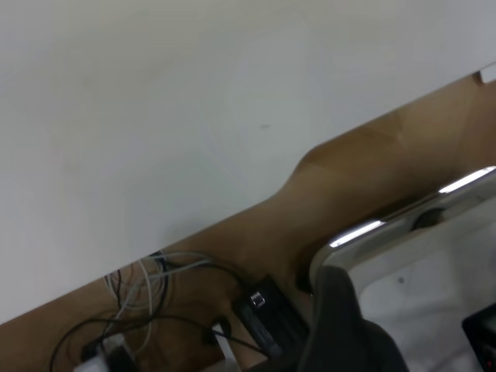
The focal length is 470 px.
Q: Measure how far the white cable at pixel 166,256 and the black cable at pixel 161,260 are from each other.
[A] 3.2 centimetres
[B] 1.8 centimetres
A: [B] 1.8 centimetres
